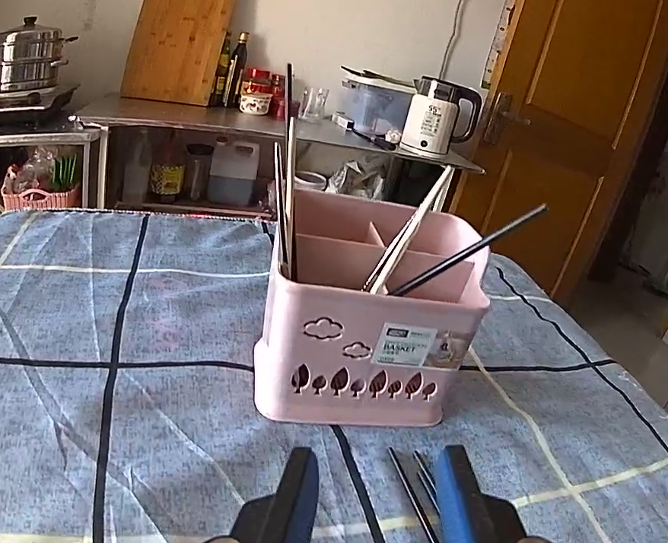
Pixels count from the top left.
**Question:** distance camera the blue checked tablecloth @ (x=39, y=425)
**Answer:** Its depth is about 25.6 centimeters.

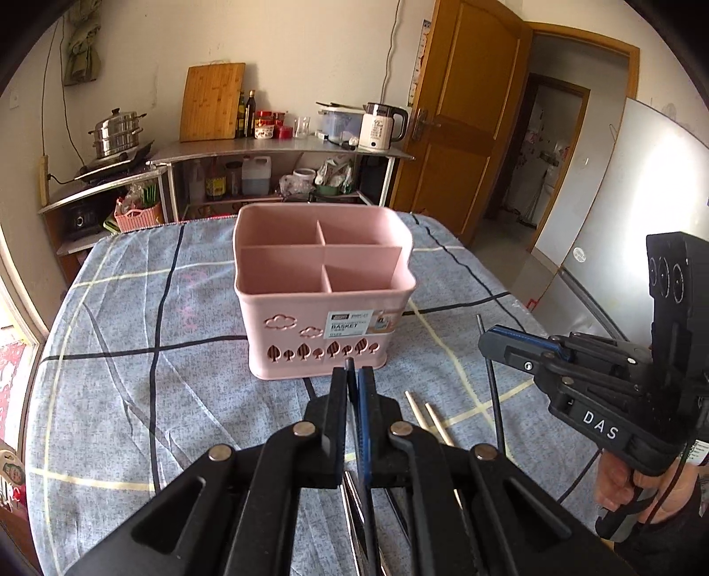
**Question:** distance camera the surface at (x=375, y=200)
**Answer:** Its depth is about 142.3 centimeters.

